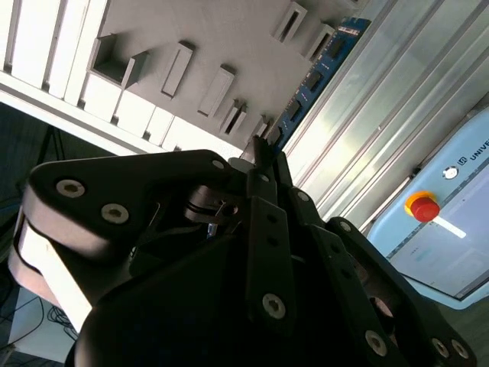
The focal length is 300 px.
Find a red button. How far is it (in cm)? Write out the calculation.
Location: (425, 209)
Edge pixels: (415, 200), (433, 218)
Span in the image = √((433 - 415)² + (218 - 200)²) = 25 px
Physical span ≈ 2.8 cm
Distance from the camera = focal length · physical span / span in the image = 300 · 2.8 / 25 = 33.6 cm
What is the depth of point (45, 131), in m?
1.20
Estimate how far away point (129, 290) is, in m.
0.06
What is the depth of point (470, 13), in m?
0.29
